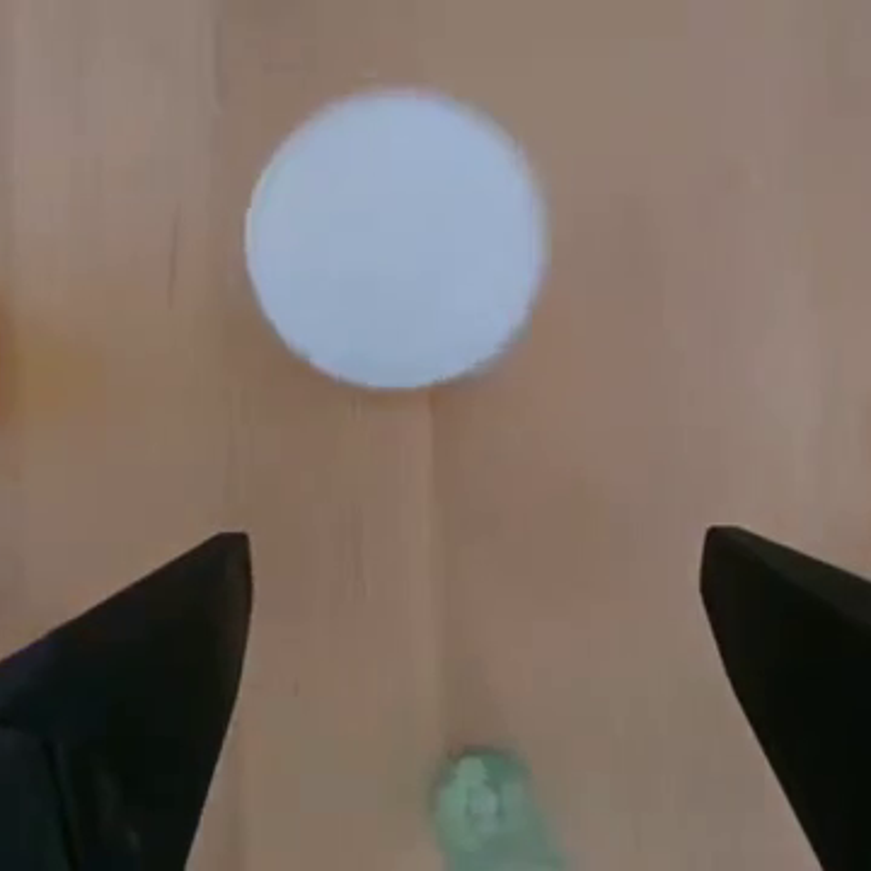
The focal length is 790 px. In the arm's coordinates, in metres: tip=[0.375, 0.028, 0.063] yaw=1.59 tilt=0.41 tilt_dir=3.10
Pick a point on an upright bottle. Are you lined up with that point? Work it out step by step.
Upright bottle: pixel (395, 240)
Spot straight below the gripper: (450, 527)
Error right in the image ≈ -0.013 m
Error up in the image ≈ 0.046 m
Image right, in the arm's axes = (cos(yaw), sin(yaw)) = (cos(1.59), sin(1.59)) = (-0.019, 1.000)
Image up, in the arm's axes = (-sin(yaw), cos(yaw)) = (-1.000, -0.019)
Move = error right · image right + error up · image up = -0.013 · (-0.019, 1.000) + 0.046 · (-1.000, -0.019) = (-0.046, -0.014) m
Target = tip + move = (0.375, 0.028) + (-0.046, -0.014) = (0.329, 0.014) m
Length of the move = √((-0.046)² + (-0.014)²) = 0.048 m
Lined up (within 0.02 m)? 0.048 ≥ 0.02, so no
